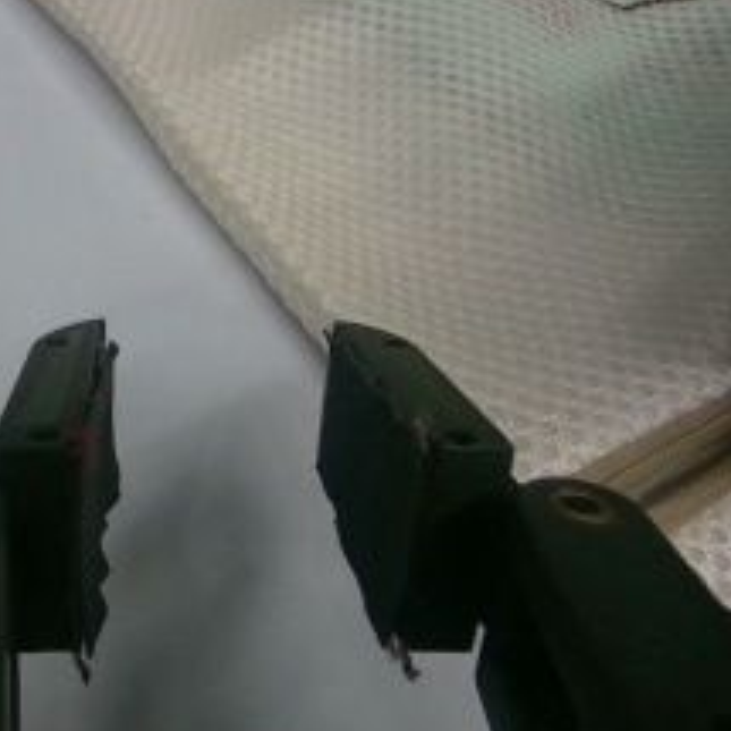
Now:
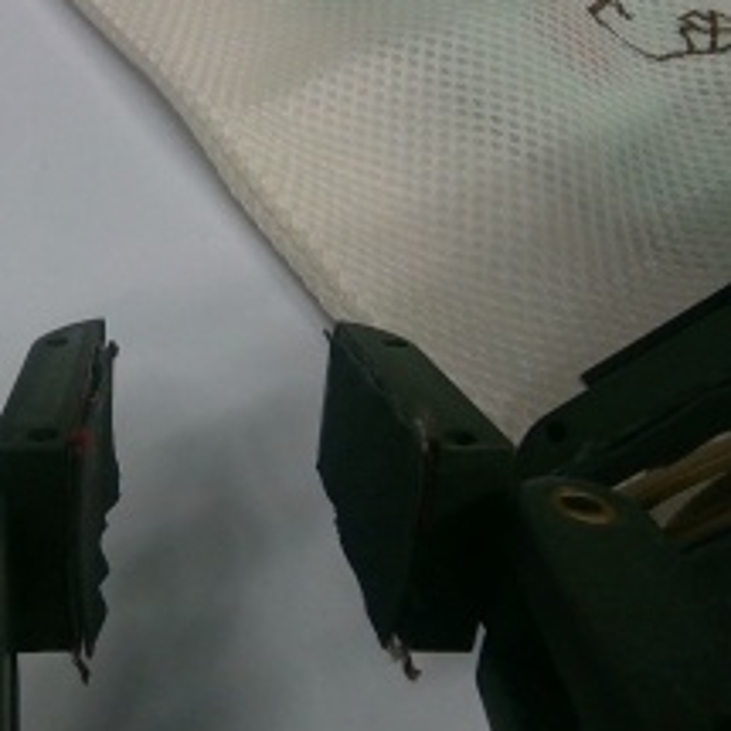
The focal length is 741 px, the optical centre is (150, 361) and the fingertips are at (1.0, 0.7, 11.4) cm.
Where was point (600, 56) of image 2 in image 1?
[561, 7]
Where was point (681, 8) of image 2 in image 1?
out of view
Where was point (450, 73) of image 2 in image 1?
[403, 31]
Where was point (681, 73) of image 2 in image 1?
[649, 22]
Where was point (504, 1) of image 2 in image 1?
out of view
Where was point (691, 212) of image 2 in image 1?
[661, 168]
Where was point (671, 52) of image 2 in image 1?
[638, 1]
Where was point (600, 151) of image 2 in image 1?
[562, 107]
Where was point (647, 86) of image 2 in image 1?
[612, 38]
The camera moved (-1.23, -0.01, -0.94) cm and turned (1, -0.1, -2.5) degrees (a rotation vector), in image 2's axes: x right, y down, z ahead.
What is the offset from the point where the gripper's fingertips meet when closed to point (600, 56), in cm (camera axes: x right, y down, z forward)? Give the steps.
Same point in image 1: (561, 7)
Lens distortion: small
Corrected for the turn = (561, 7) rotated by (-1, 0.1, 2.5) degrees = (574, 41)
Parallax in x = 574 - 600 = -26 px
Pixels from centre = 574 - 150 = 424 px
Depth = (focal length × move right - pixels from centre × move ahead) / parallax = (741 × (-1.23) - 424 × (-0.94)) / (-26) = (-911.43 - (-398.56)) / (-26) = -512.87 / (-26) = 19.7 cm
Right of the camera ≈ 12.1 cm
Down from the camera ≈ -8.2 cm
From the fingertips = (right, down, depth) - fingertips = (12.1, -8.2, 19.7) - (1.0, 0.7, 11.4) = (11.1, -8.9, 8.3) cm
If I closed now, would that point be between the fingertips? no
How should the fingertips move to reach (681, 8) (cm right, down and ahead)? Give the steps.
Same point in image 1: out of view, so can't triangulate
Depth by eye ≈ 21.0 cm
Right of the camera ≈ 15.3 cm
Down from the camera ≈ -10.1 cm
From the fingertips = (right, down, depth) - fingertips = (15.3, -10.1, 21.0) - (1.0, 0.7, 11.4) = (14.3, -10.8, 9.6) cm
If I closed now, would that point be between the fingertips? no
